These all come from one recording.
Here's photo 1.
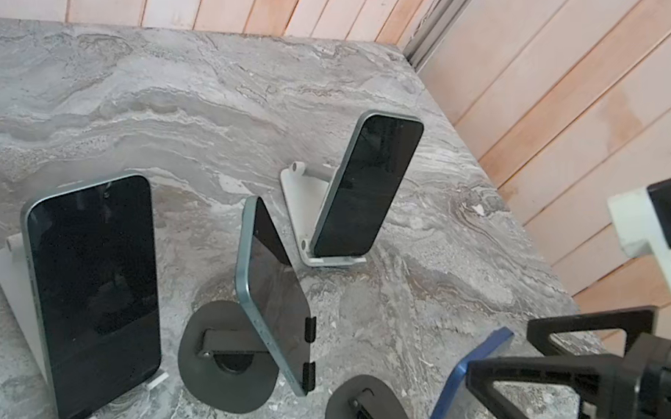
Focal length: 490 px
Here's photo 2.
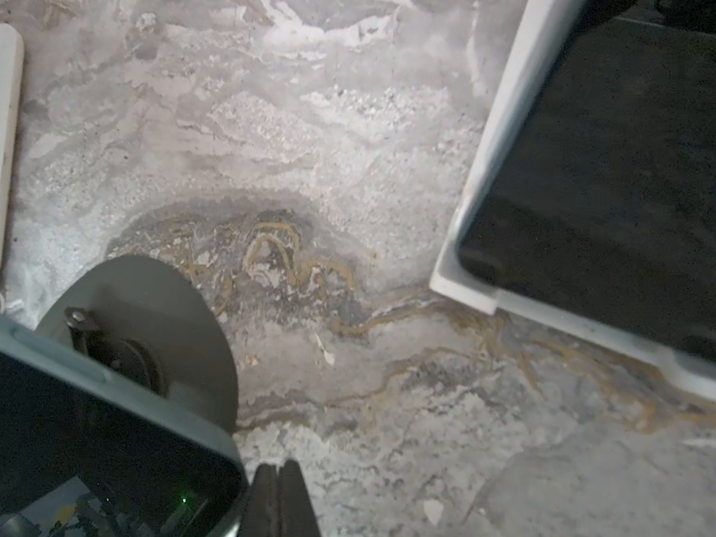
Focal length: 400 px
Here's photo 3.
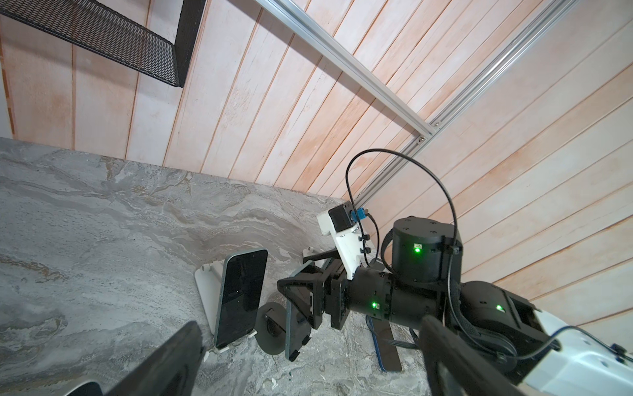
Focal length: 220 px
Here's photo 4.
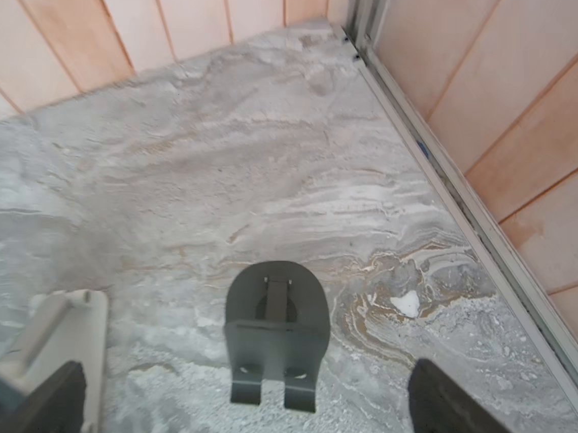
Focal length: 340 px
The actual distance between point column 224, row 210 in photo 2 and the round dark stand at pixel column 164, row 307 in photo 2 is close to 3.8 cm.
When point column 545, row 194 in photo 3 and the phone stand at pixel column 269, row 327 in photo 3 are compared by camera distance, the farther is point column 545, row 194 in photo 3.
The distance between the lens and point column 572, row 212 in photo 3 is 53.1 cm.
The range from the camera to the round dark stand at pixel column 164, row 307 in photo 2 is 12.9 cm.
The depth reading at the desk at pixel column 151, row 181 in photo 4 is 32.1 cm.
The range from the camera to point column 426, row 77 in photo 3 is 61.0 cm.
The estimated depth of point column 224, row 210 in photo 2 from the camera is 13.4 cm.
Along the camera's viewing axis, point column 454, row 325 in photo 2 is 12.5 cm out.
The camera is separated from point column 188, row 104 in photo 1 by 52.7 cm.
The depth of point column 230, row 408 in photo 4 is 25.8 cm.
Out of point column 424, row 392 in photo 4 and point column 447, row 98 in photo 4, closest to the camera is point column 424, row 392 in photo 4.
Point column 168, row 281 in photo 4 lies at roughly 28.8 cm from the camera.
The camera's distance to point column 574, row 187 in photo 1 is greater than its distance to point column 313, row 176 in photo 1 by 19.0 cm.
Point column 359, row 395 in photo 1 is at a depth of 43.6 cm.
